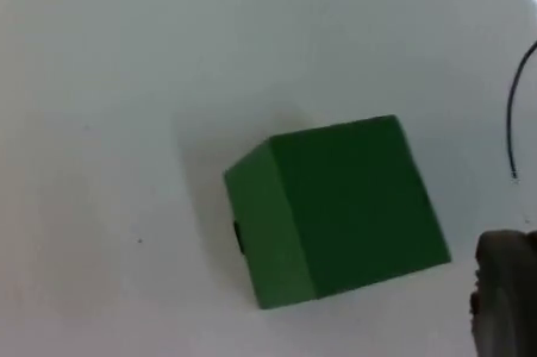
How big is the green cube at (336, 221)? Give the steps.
Real span ~ 4.9 cm
Endpoints: (310, 129), (355, 287)
Apparent span = sqrt((355 - 310)**2 + (287 - 129)**2) = 164 px
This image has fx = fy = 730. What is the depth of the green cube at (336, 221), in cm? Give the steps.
Depth = focal length * real span / apparent span = 730 * 4.9 / 164 = 21.8 cm
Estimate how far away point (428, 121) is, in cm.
30.9
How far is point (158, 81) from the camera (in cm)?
27.6
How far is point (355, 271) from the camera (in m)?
0.214
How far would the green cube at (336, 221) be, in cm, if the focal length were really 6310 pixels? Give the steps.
Depth = focal length * real span / apparent span = 6310 * 4.9 / 164 = 188.5 cm
